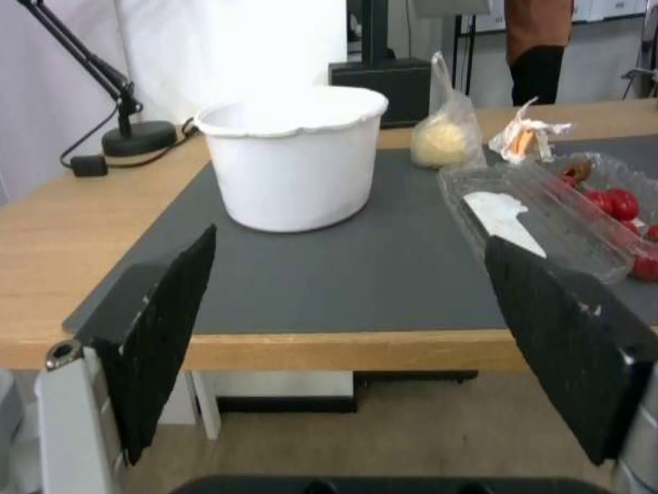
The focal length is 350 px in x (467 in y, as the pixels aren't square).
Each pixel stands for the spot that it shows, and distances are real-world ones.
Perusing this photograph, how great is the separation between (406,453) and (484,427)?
29.3cm

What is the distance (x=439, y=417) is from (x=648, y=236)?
1.040 meters

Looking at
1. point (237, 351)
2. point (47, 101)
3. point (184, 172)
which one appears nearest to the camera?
point (237, 351)

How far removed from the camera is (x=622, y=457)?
0.253 ft

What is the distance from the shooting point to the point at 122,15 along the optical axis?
823mm

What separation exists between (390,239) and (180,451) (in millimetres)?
1111

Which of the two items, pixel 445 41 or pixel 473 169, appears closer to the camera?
pixel 473 169

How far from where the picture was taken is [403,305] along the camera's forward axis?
29.2cm

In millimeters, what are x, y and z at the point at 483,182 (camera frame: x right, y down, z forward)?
(197, -61, 449)

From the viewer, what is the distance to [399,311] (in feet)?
0.937

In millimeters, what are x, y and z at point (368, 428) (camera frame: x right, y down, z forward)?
(138, 476, 1224)

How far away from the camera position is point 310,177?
1.183 ft

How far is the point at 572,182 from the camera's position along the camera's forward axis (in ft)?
1.383

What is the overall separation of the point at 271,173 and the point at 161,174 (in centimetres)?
31.1

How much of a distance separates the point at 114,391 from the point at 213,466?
1.224m

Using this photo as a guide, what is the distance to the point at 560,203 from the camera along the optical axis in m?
0.385

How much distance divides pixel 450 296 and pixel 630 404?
0.225 meters

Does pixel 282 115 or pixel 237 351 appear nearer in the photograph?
pixel 237 351

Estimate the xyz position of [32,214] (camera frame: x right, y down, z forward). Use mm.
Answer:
(-408, -33, 471)

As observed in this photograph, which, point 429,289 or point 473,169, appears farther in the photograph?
point 473,169

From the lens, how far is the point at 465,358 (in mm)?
259

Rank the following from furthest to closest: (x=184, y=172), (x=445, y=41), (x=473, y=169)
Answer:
(x=445, y=41)
(x=184, y=172)
(x=473, y=169)

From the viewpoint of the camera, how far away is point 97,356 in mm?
72
